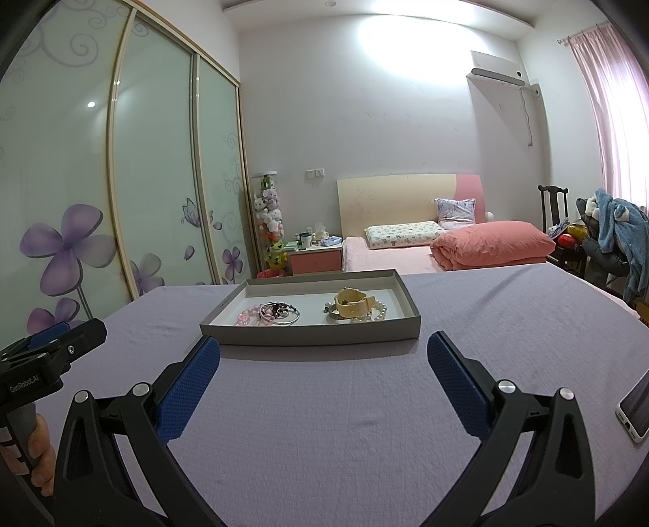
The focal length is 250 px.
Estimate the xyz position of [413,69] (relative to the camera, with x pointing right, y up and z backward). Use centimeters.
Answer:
(91.5, 199.7, -188.1)

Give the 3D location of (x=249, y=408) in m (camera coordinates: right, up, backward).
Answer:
(-0.079, -0.153, -0.225)

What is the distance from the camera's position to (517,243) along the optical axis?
1.057m

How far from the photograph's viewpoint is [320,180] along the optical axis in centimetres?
229.8

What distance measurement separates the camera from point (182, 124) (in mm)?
1285

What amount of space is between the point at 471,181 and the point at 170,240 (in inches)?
101.90

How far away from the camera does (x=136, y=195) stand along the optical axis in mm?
942

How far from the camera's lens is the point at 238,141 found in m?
2.156

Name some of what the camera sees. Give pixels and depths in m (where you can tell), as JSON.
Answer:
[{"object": "cream watch", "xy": [355, 305], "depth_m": 0.350}, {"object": "phone", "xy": [635, 410]}, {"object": "lilac cloth", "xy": [325, 405], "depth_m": 0.226}, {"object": "shallow grey tray", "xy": [309, 333], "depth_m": 0.326}, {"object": "pink bed", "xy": [405, 259], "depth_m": 1.630}]

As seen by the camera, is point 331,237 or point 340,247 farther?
point 331,237

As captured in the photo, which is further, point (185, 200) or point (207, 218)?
point (207, 218)

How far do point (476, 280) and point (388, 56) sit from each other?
8.540ft

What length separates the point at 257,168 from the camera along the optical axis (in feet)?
7.572

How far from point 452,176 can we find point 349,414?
2460 millimetres

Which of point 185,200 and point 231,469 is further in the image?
point 185,200

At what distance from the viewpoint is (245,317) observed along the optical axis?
0.409 meters

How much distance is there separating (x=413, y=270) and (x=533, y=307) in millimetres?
1129

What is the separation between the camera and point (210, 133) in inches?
63.89
